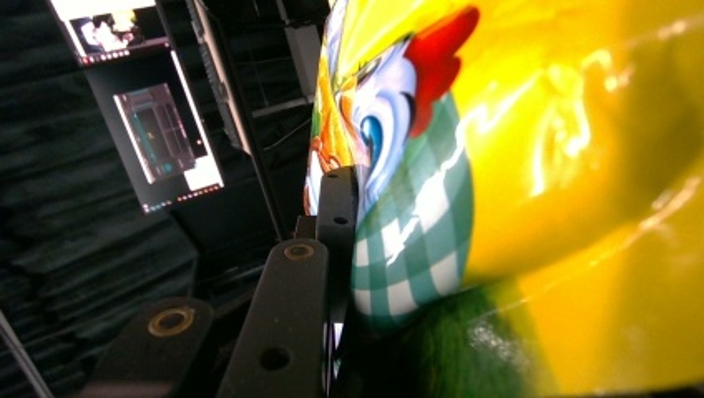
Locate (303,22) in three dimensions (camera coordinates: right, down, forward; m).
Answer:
(-0.166, -0.603, 1.223)

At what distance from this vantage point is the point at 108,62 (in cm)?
149.6

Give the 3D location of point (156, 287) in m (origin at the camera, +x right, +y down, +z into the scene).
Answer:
(-1.095, 0.498, 2.017)

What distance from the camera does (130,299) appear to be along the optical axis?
6.503 feet

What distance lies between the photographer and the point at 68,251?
73.47 inches

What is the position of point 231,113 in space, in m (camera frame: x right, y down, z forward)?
(-0.482, -0.344, 1.444)

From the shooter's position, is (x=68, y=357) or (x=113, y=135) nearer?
(x=113, y=135)

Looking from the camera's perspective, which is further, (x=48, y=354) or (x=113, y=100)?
(x=48, y=354)

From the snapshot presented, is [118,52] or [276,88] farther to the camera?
[276,88]

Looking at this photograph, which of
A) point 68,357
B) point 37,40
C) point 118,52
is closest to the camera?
point 118,52

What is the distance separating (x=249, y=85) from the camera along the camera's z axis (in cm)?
183.7

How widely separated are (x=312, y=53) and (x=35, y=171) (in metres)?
1.499

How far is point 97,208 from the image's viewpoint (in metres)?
1.879

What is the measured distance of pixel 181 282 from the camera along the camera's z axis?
2.052 m

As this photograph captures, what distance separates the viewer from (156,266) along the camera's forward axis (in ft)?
6.574

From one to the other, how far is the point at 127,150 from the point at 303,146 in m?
0.834

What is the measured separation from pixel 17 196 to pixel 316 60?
1.620 metres

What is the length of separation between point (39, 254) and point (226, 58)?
5.289 ft

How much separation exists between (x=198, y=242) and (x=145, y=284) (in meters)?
0.438

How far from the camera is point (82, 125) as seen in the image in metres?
1.811

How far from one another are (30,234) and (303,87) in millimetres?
1566

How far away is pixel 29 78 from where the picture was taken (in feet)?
5.657

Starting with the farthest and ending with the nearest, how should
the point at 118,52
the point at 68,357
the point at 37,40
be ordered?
the point at 68,357 > the point at 37,40 > the point at 118,52
